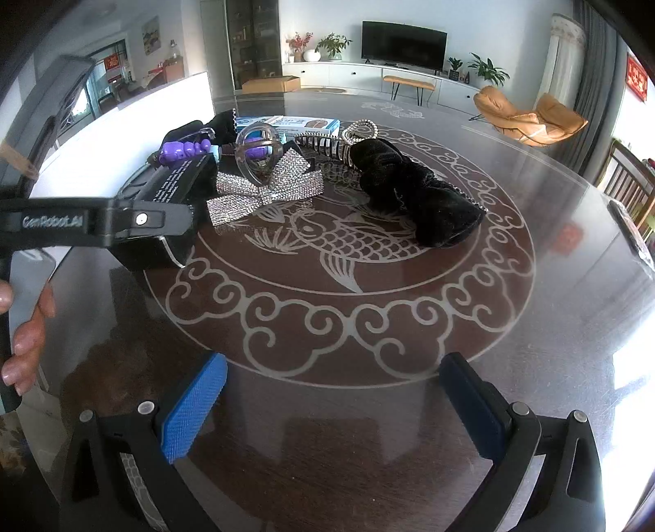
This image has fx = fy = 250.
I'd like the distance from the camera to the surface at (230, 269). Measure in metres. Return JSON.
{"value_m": 0.153}
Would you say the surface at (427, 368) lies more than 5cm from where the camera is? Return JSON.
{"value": true}
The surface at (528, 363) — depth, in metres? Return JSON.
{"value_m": 0.112}
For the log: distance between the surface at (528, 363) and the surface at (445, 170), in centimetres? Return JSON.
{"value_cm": 20.6}
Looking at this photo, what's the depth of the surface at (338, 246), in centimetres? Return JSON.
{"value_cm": 16.3}
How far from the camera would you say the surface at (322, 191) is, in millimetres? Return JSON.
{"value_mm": 198}
